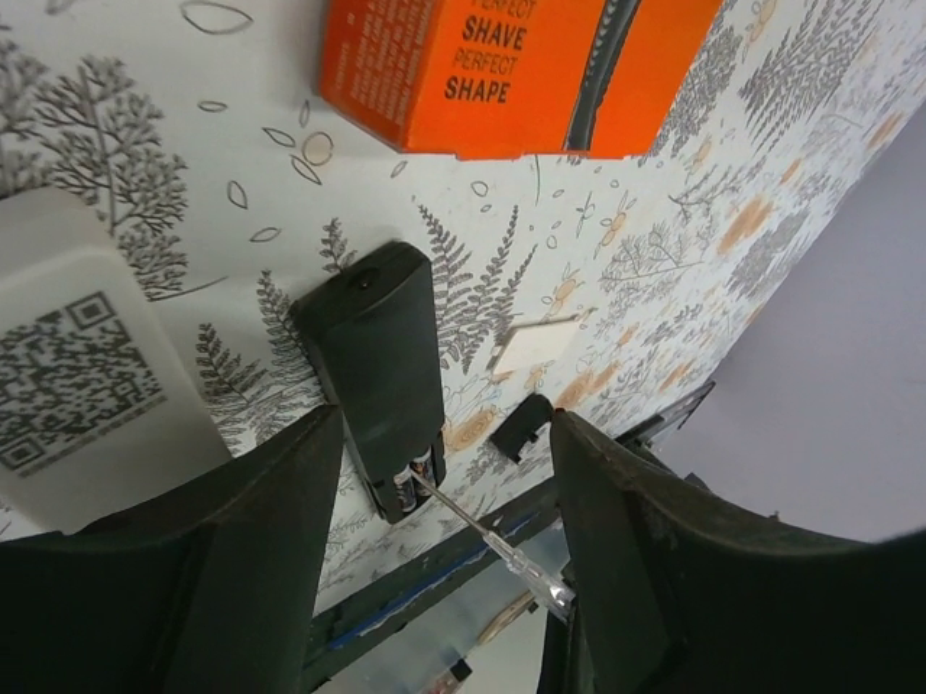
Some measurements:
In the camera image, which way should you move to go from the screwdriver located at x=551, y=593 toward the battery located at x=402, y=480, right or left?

Left.

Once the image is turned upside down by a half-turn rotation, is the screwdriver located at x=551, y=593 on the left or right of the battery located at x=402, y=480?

Left.

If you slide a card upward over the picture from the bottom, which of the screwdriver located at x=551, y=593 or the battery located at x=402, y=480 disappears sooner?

The screwdriver.

